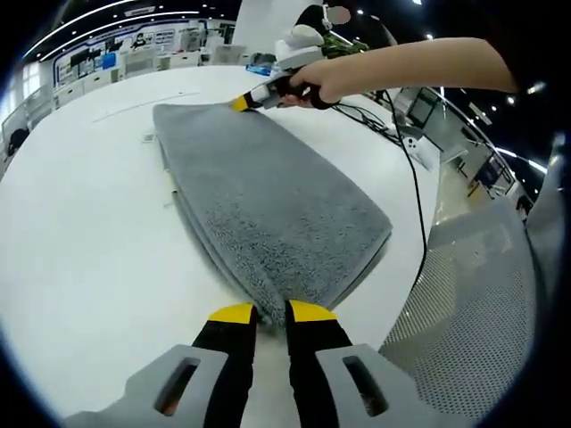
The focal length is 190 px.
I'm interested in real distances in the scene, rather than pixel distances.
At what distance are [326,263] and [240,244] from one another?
0.228 ft

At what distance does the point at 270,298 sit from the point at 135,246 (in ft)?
0.388

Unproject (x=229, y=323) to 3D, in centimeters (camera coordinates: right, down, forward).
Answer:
(-2.4, 5.2, 8.0)

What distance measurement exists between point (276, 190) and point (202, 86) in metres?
0.490

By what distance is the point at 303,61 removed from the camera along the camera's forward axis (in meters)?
0.199

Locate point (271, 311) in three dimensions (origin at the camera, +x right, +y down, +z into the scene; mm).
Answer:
(-5, 61, 112)

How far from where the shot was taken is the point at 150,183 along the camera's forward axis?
0.548ft

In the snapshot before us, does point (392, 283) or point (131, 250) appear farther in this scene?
point (392, 283)

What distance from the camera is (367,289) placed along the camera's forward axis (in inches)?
6.09

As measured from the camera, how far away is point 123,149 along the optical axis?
0.189 metres

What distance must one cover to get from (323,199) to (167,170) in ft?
0.581

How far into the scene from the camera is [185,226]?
0.150 metres

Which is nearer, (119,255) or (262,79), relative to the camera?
(119,255)

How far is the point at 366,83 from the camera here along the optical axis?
163 millimetres

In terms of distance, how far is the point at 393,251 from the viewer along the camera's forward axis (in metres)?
0.196

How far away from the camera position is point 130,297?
9.8cm

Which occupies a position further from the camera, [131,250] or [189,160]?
[189,160]

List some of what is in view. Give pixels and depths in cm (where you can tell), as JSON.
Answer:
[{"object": "black cable", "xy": [417, 188]}, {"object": "broad white worktop", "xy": [81, 232]}, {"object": "grey towel", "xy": [268, 205], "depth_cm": 17.0}]
